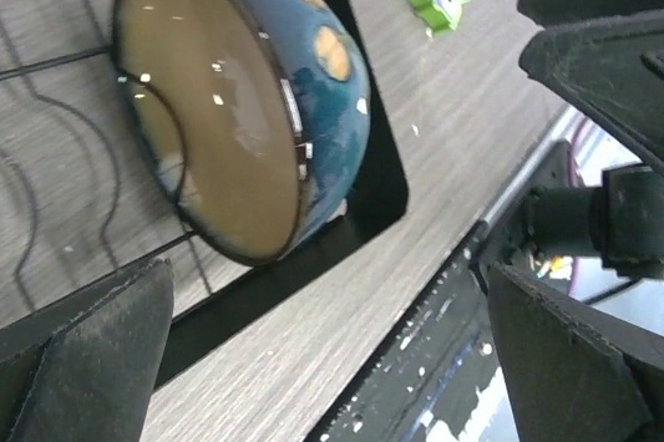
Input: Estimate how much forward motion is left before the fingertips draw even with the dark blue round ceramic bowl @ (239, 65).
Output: 6.2 cm
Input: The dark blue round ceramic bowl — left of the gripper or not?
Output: yes
